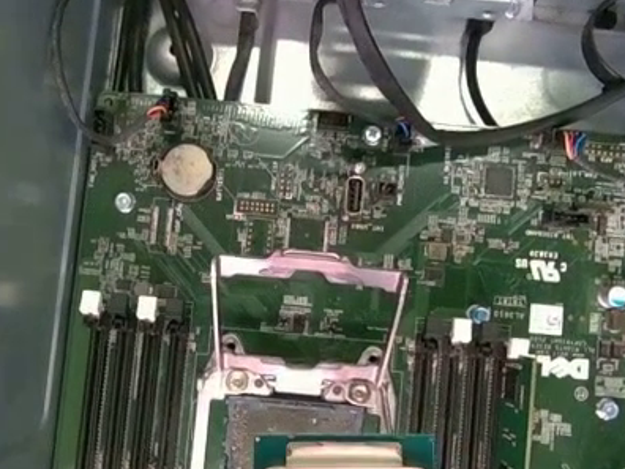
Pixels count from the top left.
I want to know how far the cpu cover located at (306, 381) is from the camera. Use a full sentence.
Along the camera's viewing axis, the cpu cover located at (306, 381) is 234 millimetres out.
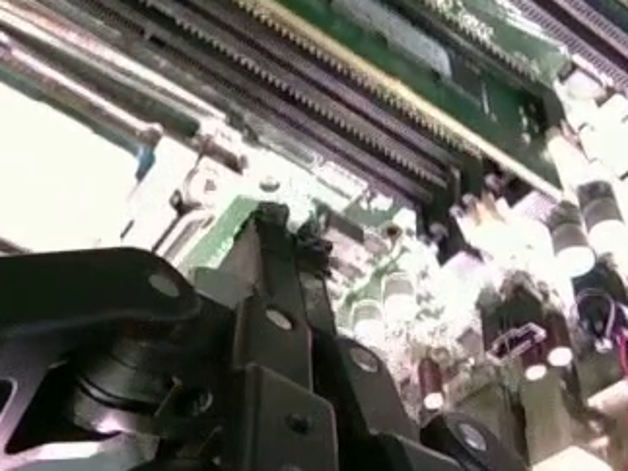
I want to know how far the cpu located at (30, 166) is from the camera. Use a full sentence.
Along the camera's viewing axis, the cpu located at (30, 166) is 172 millimetres out.
